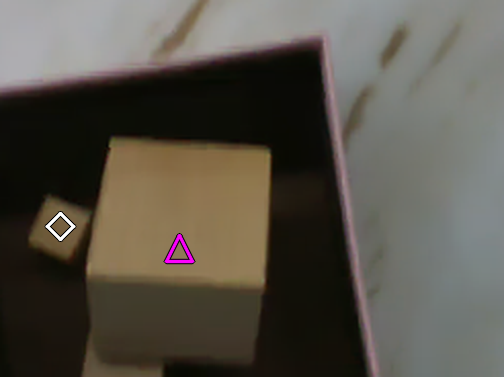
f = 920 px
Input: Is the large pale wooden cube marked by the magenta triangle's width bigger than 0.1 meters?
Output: no
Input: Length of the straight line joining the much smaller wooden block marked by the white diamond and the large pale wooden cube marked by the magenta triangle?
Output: around 0.074 meters
